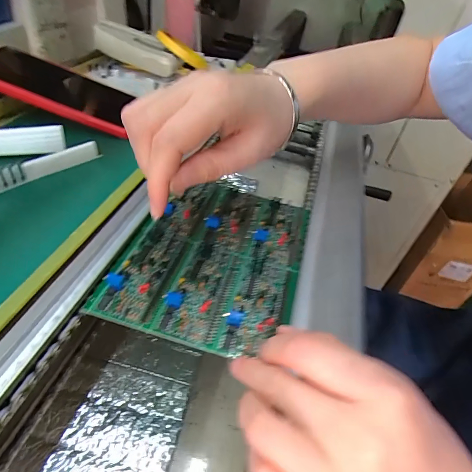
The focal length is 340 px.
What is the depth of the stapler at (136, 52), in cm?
44.7
